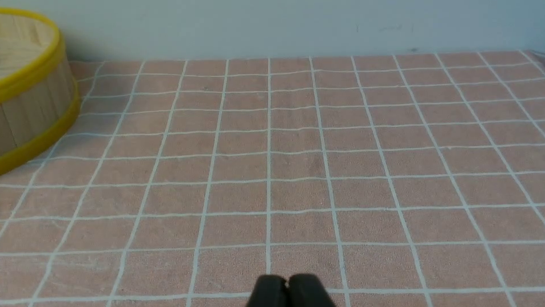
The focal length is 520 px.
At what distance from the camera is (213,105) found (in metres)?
0.52

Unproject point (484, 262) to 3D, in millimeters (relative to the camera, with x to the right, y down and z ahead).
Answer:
(135, 69, 330)

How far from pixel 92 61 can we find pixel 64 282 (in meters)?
0.36

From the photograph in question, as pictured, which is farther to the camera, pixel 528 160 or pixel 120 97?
pixel 120 97

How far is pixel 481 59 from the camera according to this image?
59.3cm

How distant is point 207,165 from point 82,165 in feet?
0.35

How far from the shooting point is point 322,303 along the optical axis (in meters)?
0.10

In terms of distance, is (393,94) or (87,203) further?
(393,94)

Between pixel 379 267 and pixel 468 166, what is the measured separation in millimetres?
141

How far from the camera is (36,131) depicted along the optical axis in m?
0.45

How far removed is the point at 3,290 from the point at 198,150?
0.19m

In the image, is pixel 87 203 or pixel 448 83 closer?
pixel 87 203

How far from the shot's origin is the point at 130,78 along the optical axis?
22.68 inches

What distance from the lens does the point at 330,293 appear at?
1.016 feet

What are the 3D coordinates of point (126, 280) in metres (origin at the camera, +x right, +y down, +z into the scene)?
(-0.093, 0.081, 0.326)

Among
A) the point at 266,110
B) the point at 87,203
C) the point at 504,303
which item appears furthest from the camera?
the point at 266,110

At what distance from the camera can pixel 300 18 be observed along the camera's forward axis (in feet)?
1.94

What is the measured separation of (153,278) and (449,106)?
1.074ft

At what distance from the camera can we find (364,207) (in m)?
0.38

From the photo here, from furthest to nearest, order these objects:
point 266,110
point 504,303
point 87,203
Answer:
point 266,110
point 87,203
point 504,303

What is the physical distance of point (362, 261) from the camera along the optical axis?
332mm

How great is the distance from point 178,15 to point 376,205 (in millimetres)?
335

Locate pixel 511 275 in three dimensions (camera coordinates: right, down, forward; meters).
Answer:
(0.148, 0.075, 0.320)
